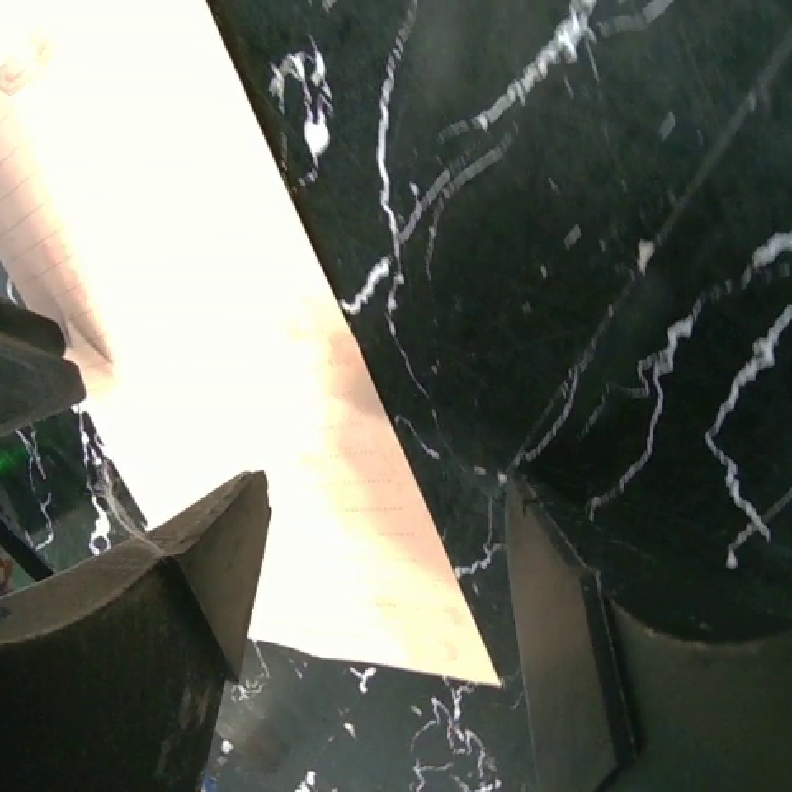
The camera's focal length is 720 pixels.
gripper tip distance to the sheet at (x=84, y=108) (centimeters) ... 12.3
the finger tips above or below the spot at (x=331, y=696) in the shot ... above
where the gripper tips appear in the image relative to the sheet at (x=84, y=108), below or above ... below
